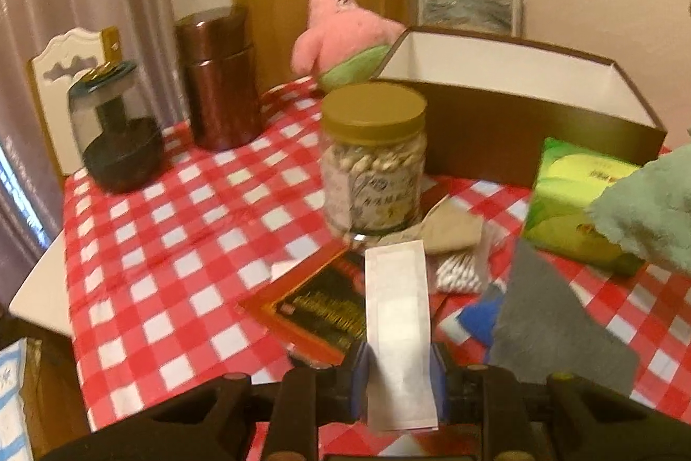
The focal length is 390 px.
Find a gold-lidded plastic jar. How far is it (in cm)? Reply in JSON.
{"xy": [372, 123], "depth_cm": 29.7}
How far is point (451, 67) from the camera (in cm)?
59.1
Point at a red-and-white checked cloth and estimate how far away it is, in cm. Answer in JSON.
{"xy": [161, 264], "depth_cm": 35.9}
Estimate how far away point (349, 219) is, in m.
0.36
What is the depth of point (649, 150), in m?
0.37
